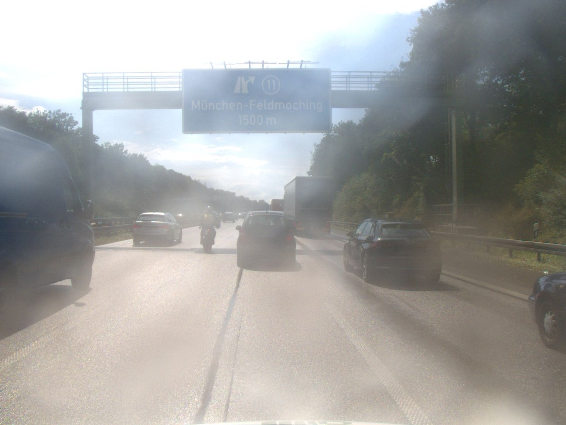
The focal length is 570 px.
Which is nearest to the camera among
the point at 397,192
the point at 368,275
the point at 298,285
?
the point at 298,285

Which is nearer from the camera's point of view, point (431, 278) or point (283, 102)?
point (431, 278)

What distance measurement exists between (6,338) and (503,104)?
36969mm

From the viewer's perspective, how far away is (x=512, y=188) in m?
30.6

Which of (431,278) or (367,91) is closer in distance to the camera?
(431,278)

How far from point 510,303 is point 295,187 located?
97.0ft

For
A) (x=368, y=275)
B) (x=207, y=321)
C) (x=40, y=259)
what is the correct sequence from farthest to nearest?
(x=368, y=275) → (x=40, y=259) → (x=207, y=321)

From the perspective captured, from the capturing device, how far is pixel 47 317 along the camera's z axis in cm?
835

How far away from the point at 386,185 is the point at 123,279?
174ft

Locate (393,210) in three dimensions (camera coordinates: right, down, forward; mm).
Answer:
(10790, -219, 55735)

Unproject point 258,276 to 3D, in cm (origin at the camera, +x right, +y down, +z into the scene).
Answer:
(-63, 154, 1433)

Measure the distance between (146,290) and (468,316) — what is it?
591 centimetres

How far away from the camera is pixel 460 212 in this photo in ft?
103

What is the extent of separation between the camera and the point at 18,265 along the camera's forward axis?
7970 mm

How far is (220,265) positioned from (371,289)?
591 cm

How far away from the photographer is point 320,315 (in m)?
8.74

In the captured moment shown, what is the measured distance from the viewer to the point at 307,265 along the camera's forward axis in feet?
55.8

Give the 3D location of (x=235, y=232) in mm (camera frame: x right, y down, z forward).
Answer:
(-1365, 535, 16314)

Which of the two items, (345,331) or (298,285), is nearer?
(345,331)

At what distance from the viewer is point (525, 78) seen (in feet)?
122

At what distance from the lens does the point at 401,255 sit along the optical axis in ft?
41.3

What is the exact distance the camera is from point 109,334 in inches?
280

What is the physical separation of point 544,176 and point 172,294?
22.4m
